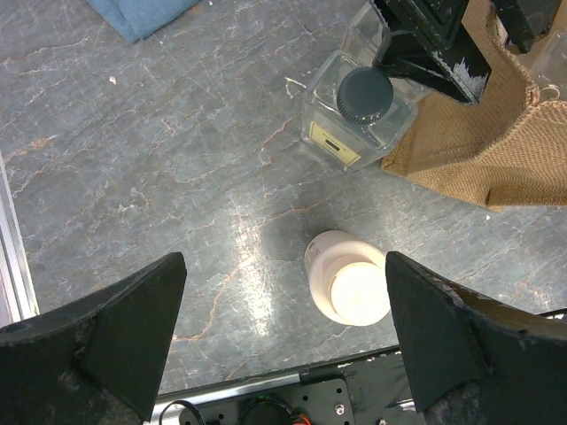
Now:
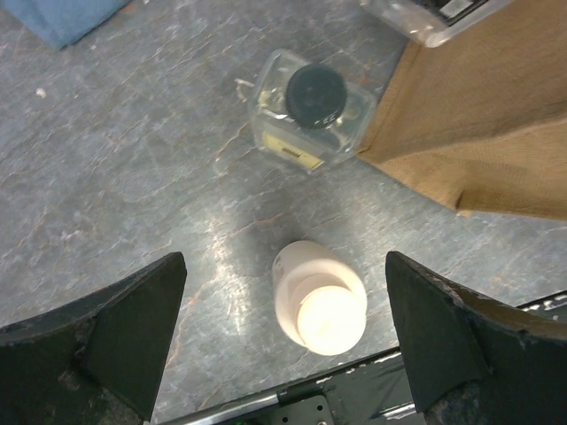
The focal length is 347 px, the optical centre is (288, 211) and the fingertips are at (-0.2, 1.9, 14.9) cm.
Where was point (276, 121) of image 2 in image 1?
[327, 112]
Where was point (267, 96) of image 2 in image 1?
[322, 89]
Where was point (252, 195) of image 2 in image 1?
[291, 184]
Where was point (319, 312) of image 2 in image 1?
[352, 286]
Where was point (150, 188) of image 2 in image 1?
[199, 171]
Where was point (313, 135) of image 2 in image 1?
[356, 130]
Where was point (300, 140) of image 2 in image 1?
[344, 133]
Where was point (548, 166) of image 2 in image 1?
out of view
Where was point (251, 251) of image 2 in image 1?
[286, 237]
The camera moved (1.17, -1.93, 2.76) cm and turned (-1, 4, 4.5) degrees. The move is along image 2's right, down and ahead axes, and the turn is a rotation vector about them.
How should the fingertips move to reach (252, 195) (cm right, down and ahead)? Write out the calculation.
Same point in image 1: (291, 184)
Lens distortion: small
Without the rotation = (291, 184) rotated by (1, -4, -4.5) degrees = (264, 179)
Shift in y = 179 - 195 = -16 px
Pixels from centre = 179 - 211 = -32 px
Depth = (focal length × move down - pixels from centre × move ahead) / shift = (347 × (-1.93) - (-32) × 2.76) / (-16) = (-669.71 - (-88.32)) / (-16) = -581.39 / (-16) = 36.3 cm
Right of the camera = (x - centre x) × depth / focal length = (252 - 288) × 36.3 / 347 = -3.8 cm
Down from the camera = (y - centre y) × depth / focal length = (195 - 211) × 36.3 / 347 = -1.7 cm
Offset = (right, down, depth) - fingertips = (-3.8, -1.7, 36.3) - (-0.2, 1.9, 14.9) = (-3.6, -3.6, 21.4) cm
Would closing now pinch that exact spot? no
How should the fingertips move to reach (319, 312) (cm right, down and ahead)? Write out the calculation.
Same point in image 1: (352, 286)
Lens distortion: small
Without the rotation = (352, 286) rotated by (1, -4, -4.5) degrees = (332, 275)
Shift in y = 275 - 312 = -37 px
Pixels from centre = 275 - 211 = 64 px
Depth = (focal length × move down - pixels from centre × move ahead) / shift = (347 × (-1.93) - 64 × 2.76) / (-37) = (-669.71 - 176.64) / (-37) = -846.35 / (-37) = 22.9 cm
Right of the camera = (x - centre x) × depth / focal length = (319 - 288) × 22.9 / 347 = 2.0 cm
Down from the camera = (y - centre y) × depth / focal length = (312 - 211) × 22.9 / 347 = 6.7 cm
Offset = (right, down, depth) - fingertips = (2.0, 6.7, 22.9) - (-0.2, 1.9, 14.9) = (2.2, 4.8, 8.0) cm
Would closing now pinch that exact spot? no
